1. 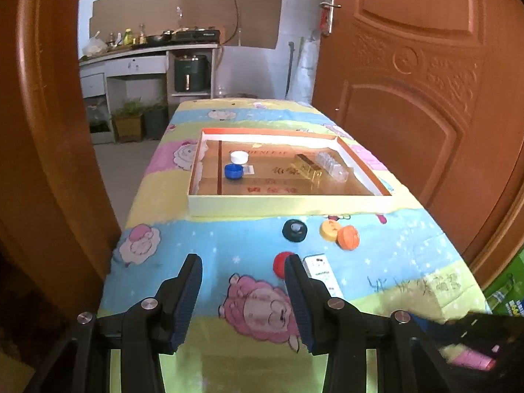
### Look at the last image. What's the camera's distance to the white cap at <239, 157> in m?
0.394 m.

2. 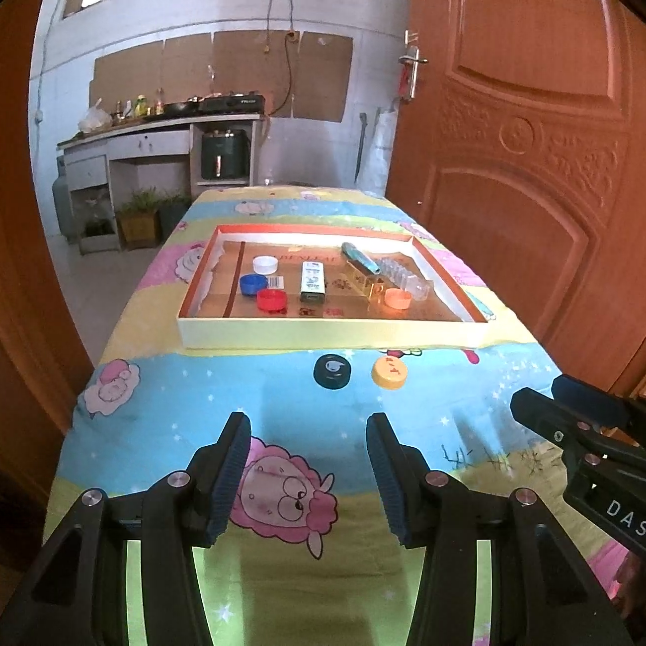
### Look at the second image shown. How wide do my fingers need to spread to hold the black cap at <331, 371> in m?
0.030 m.

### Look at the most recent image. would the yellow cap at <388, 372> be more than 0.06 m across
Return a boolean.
False

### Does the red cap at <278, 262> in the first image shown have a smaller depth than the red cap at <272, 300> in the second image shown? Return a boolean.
True

